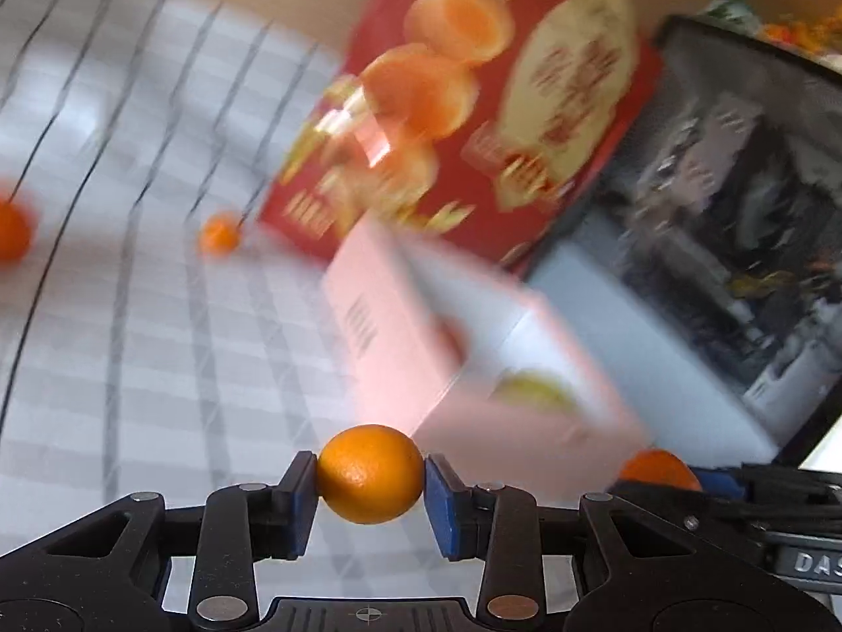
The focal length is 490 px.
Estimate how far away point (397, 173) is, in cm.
37.8
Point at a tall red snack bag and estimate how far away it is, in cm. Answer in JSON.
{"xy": [491, 81], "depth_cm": 34.8}
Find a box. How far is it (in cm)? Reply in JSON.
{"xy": [392, 284], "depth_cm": 29.5}
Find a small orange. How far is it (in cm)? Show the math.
Pixel: (370, 468)
Endpoints: (370, 425), (370, 523)
Size in the image = 523 - 425 = 98 px
Real size ≈ 2.9 cm
Distance = focal length * real size / size in the image = 490 * 2.9 / 98 = 14.5 cm
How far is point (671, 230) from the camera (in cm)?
42.5
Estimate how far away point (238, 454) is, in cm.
20.9
